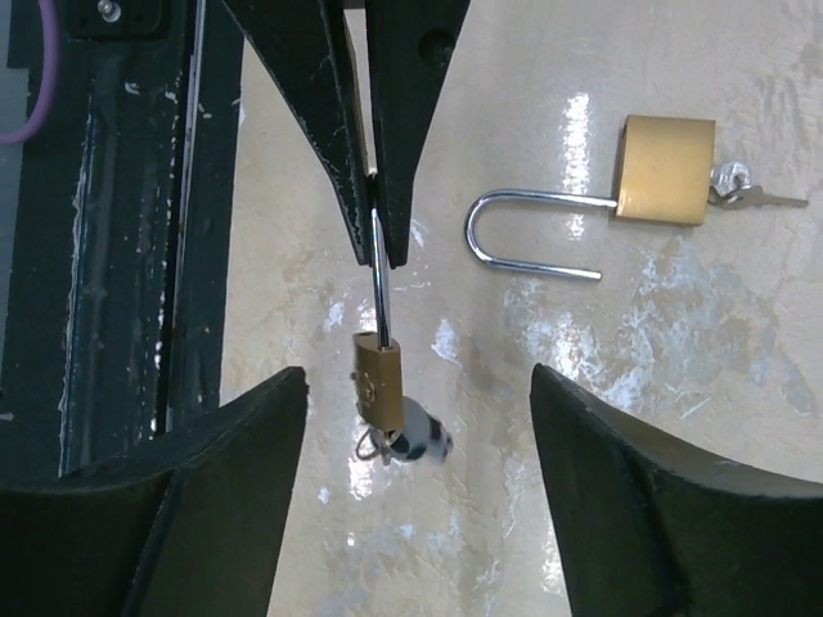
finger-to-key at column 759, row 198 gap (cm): 23
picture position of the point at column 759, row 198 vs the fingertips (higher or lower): higher
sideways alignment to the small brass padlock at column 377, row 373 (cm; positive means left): +1
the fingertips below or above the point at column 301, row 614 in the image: above
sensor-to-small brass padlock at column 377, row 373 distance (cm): 14
